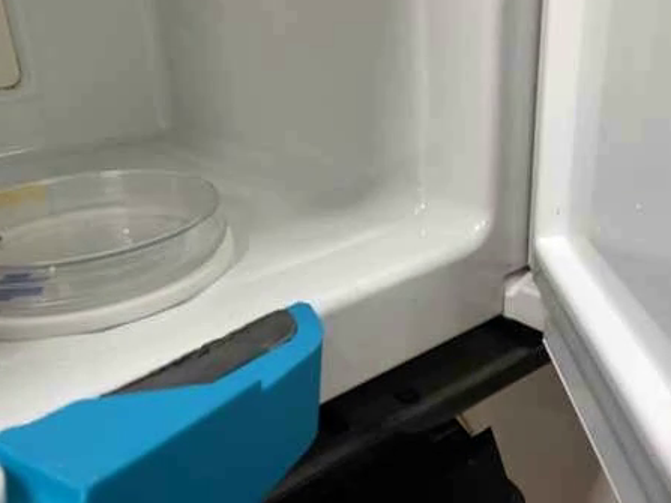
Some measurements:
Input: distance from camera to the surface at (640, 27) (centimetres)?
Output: 15.0cm
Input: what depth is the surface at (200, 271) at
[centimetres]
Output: 19.3cm
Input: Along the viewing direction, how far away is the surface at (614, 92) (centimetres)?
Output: 16.5cm
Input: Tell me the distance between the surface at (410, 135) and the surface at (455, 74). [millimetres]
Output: 30mm
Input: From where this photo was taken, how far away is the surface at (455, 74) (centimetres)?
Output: 21.2cm
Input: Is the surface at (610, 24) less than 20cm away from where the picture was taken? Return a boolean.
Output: true
